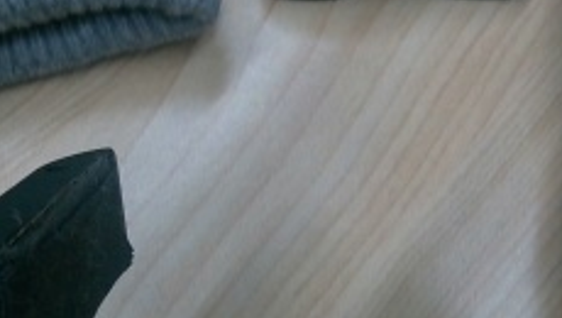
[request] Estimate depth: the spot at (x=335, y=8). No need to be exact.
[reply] 0.16 metres
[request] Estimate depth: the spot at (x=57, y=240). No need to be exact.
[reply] 0.07 metres
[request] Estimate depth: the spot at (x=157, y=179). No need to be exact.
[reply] 0.14 metres
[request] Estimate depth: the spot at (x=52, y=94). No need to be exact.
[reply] 0.15 metres
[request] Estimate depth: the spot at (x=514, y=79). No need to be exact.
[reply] 0.16 metres
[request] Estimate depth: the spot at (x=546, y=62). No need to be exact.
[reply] 0.16 metres
